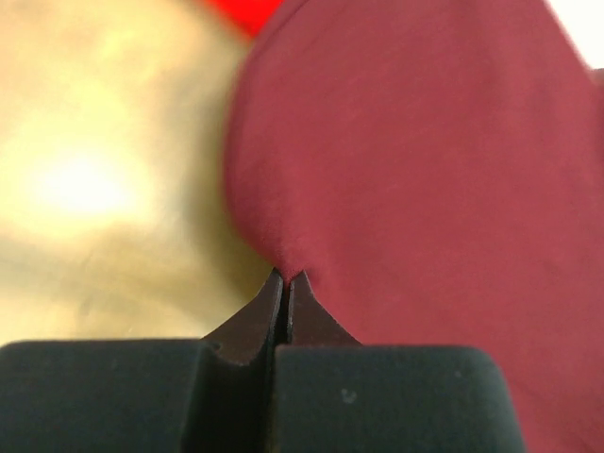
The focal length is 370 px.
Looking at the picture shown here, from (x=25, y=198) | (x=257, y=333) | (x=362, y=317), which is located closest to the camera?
(x=257, y=333)

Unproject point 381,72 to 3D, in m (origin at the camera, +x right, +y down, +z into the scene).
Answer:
(0.056, -0.116, 0.268)

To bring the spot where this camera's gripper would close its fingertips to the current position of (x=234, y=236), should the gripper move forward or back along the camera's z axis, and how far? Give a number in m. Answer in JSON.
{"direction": "forward", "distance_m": 0.078}

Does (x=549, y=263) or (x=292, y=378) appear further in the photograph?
(x=549, y=263)

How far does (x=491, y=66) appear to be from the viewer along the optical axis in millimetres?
314

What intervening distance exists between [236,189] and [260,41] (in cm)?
9.5

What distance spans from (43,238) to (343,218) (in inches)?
6.72

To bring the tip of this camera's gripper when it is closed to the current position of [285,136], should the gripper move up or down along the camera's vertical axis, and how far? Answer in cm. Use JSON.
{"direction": "up", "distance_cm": 7.7}

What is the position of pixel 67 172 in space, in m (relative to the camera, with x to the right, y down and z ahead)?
(-0.121, -0.030, 0.187)

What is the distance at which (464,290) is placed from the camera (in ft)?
0.938

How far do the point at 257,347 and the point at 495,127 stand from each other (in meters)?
0.313

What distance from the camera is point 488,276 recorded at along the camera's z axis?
0.971 ft

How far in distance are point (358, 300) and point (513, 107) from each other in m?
0.226

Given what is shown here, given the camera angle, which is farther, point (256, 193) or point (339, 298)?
point (339, 298)

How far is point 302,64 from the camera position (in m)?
0.239

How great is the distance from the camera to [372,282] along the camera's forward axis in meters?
0.255

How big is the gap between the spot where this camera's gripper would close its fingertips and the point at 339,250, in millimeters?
100

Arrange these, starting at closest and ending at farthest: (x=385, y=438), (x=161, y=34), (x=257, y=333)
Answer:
1. (x=385, y=438)
2. (x=257, y=333)
3. (x=161, y=34)

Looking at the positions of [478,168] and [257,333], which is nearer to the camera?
[257,333]

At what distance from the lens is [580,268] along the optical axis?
0.332 metres

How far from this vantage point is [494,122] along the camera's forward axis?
0.310 m

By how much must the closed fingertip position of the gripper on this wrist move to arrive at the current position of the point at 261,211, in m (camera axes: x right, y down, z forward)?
(-0.018, -0.030, 0.063)

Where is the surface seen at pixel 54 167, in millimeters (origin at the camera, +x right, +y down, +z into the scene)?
(-126, -32, 184)

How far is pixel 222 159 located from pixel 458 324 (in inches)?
8.31

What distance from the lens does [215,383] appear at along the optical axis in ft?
0.142

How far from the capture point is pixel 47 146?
7.19 inches

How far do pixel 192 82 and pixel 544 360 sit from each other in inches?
13.66
